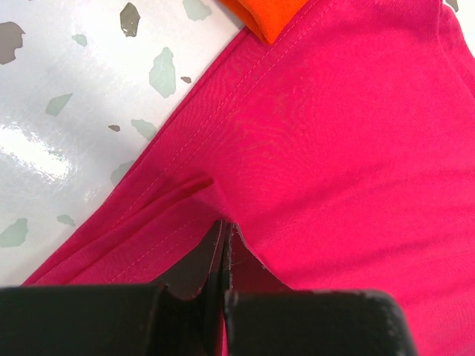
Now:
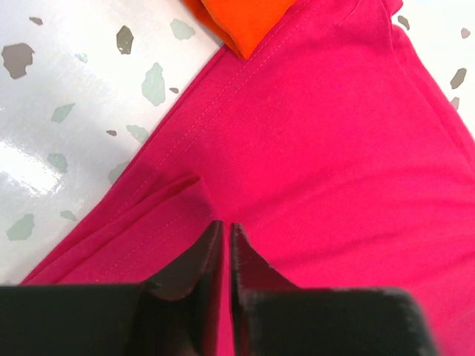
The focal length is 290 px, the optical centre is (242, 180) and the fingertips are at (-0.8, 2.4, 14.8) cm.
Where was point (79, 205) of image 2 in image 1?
[77, 208]
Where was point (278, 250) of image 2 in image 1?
[297, 259]
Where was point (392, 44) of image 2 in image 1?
[438, 28]
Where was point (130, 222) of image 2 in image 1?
[134, 228]
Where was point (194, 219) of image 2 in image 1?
[205, 225]
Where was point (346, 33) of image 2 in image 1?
[387, 15]
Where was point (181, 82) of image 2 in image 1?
[194, 70]
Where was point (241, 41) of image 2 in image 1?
[266, 23]
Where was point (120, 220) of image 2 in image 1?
[124, 226]
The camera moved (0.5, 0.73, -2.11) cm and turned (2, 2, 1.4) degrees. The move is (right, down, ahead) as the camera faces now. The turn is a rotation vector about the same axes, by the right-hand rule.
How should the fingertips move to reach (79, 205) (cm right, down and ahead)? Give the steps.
Same point in image 1: (77, 208)
Lens distortion: small
Without the rotation = (77, 208) rotated by (-2, -2, -1.4) degrees = (63, 223)
Parallax in y = 223 - 205 = 18 px
Pixels from centre = 223 - 180 = 43 px
Depth = (focal length * move down - pixels from centre * move ahead) / parallax = (290 * 0.73 - 43 * (-2.11)) / 18 = (211.7 - (-90.73)) / 18 = 302.43 / 18 = 16.8 cm
Right of the camera ~ -9.6 cm
Down from the camera ~ 1.4 cm
Offset = (right, down, depth) - fingertips = (-9.6, 1.4, 16.8) - (-0.8, 2.4, 14.8) = (-8.8, -1.0, 2.0) cm
Between the fingers? no
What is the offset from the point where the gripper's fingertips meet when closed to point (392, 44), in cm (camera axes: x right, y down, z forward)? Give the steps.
Same point in image 1: (438, 28)
Lens distortion: small
Without the rotation = (438, 28) rotated by (-2, -2, -1.4) degrees = (417, 39)
Parallax in x = 417 - 392 = 25 px
Pixels from centre = 417 - 242 = 175 px
Depth = (focal length * move right - pixels from centre * move ahead) / parallax = (290 * 0.5 - 175 * (-2.11)) / 25 = (145 - (-369.25)) / 25 = 514.25 / 25 = 20.6 cm
Right of the camera ~ 10.8 cm
Down from the camera ~ -9.8 cm
Offset = (right, down, depth) - fingertips = (10.8, -9.8, 20.6) - (-0.8, 2.4, 14.8) = (11.6, -12.2, 5.8) cm
Between the fingers? no
